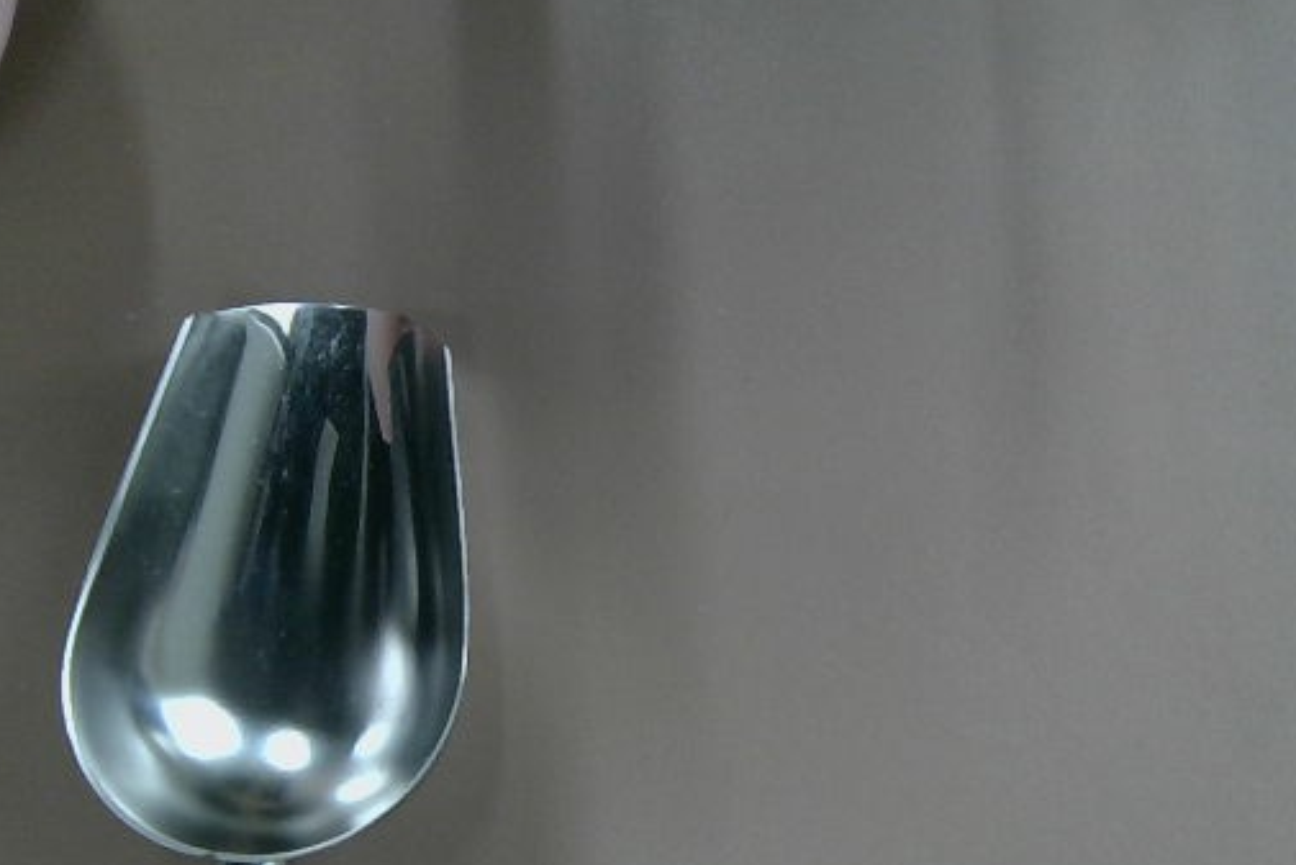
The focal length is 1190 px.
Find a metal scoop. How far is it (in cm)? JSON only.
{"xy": [268, 596], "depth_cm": 29.5}
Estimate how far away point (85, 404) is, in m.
0.33
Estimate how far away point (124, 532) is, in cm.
29.4
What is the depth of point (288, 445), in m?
0.30
